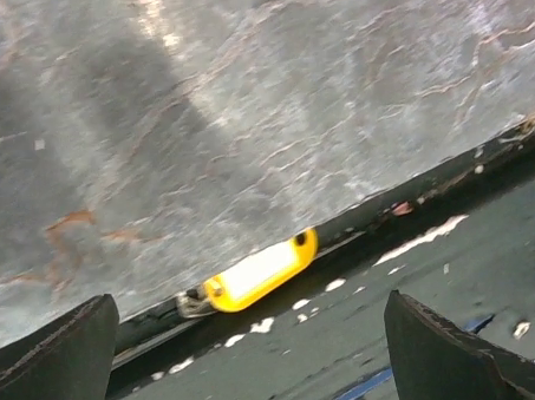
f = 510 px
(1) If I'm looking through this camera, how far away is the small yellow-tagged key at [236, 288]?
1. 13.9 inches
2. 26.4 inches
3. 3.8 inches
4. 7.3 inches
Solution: 4. 7.3 inches
